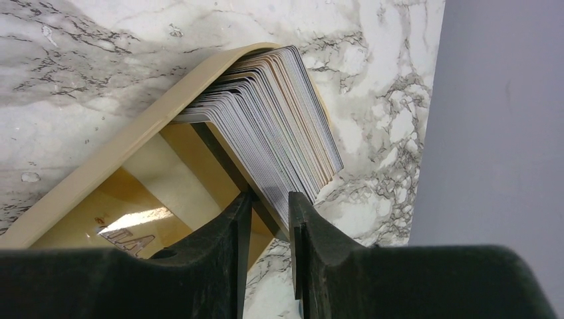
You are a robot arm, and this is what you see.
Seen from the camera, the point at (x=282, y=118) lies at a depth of 15 cm.
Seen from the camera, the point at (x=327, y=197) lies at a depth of 28 cm.
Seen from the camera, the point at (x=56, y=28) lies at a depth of 13 cm.
